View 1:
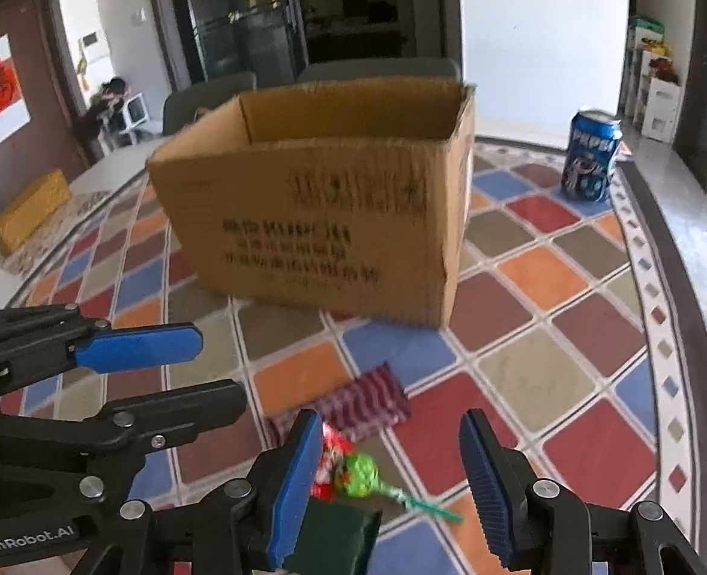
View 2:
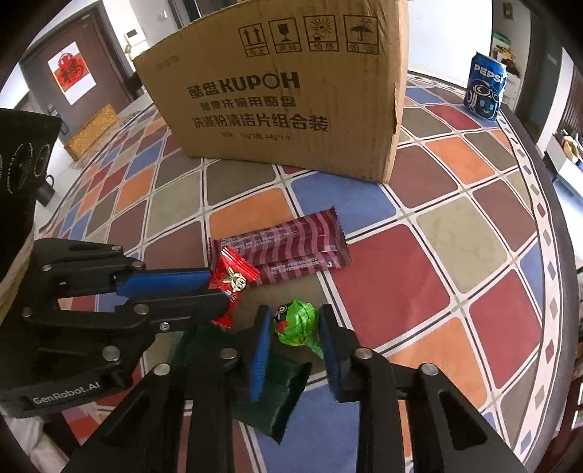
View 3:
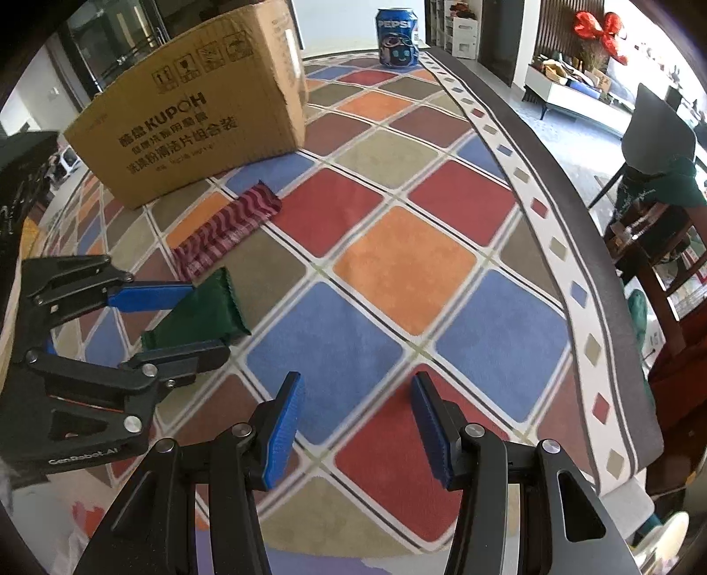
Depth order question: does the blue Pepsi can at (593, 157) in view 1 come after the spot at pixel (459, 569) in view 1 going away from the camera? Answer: Yes
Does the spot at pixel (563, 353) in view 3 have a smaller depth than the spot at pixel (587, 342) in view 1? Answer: Yes
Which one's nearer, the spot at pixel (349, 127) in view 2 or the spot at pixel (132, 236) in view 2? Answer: The spot at pixel (349, 127) in view 2
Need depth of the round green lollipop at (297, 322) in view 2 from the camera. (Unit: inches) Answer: Approx. 4.2 inches
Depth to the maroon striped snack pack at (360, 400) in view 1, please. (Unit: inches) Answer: Approx. 9.1 inches
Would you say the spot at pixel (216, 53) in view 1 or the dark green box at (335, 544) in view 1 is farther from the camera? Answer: The spot at pixel (216, 53) in view 1
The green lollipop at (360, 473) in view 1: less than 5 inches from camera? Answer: No
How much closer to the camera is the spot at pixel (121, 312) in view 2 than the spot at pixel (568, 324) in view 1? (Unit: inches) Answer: 7.2 inches
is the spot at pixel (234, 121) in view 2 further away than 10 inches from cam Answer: No
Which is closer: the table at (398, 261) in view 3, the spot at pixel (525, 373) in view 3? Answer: The spot at pixel (525, 373) in view 3
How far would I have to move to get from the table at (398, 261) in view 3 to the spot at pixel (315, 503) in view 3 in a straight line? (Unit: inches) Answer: Approx. 5.5 inches
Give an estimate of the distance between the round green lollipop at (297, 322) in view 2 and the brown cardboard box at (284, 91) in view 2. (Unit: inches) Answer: Approx. 5.5 inches
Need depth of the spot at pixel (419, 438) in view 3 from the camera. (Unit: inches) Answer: Approx. 4.6 inches
